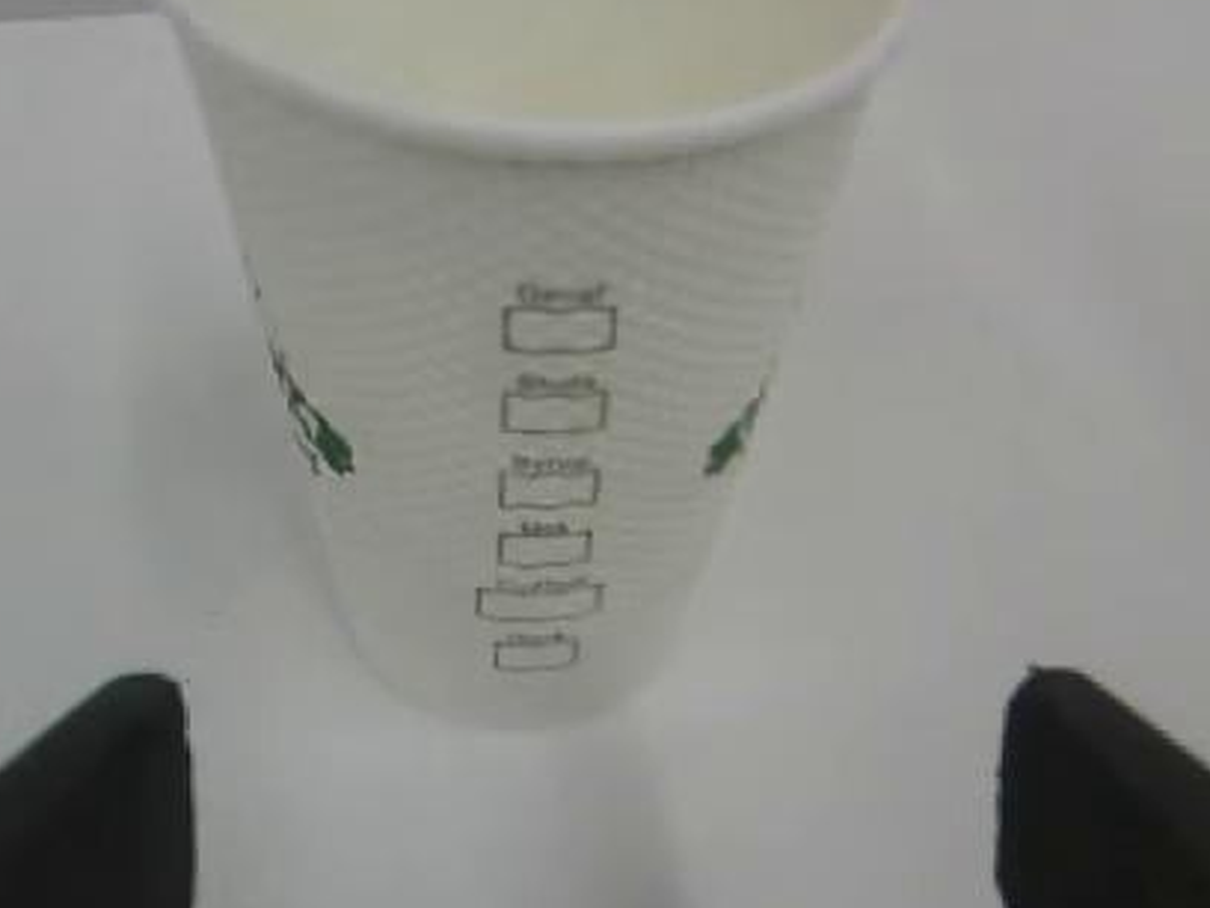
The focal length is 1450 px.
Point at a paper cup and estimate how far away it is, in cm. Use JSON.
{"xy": [541, 37], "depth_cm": 21.6}
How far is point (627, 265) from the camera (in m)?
0.15
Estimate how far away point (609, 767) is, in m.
0.22
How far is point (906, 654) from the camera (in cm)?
24.1
